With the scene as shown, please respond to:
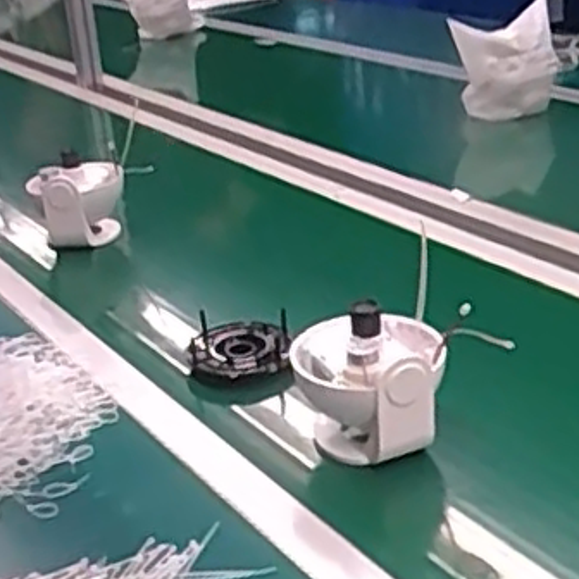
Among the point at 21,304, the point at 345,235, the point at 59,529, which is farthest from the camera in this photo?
the point at 345,235

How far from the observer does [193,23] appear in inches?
91.78

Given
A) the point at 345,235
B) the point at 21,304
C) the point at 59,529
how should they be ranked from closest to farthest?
the point at 59,529 → the point at 21,304 → the point at 345,235

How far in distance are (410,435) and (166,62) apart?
1.725 m

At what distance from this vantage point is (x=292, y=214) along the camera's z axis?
1.370 metres

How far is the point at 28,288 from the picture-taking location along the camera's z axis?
118.8 cm

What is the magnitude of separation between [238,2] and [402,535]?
6.706ft

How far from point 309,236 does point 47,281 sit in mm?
355

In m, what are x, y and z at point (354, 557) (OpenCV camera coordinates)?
(0.048, 0.199, 0.768)

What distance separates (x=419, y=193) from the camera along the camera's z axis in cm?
129.2

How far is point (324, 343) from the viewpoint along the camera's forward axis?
0.830 metres

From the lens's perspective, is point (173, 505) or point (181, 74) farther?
point (181, 74)

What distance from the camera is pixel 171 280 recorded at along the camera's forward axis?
1.419m

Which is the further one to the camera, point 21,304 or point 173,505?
point 21,304

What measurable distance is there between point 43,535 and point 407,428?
10.92 inches

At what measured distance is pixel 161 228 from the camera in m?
1.366

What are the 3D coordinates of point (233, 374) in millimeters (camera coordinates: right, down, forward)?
(-51, 77, 929)

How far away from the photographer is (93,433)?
850mm

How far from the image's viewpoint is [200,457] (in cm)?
88.6

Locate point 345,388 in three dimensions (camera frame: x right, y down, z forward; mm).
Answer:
(41, 73, 757)

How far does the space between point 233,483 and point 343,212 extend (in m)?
0.550

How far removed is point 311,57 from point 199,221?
1.087m

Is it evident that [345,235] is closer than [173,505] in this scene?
No
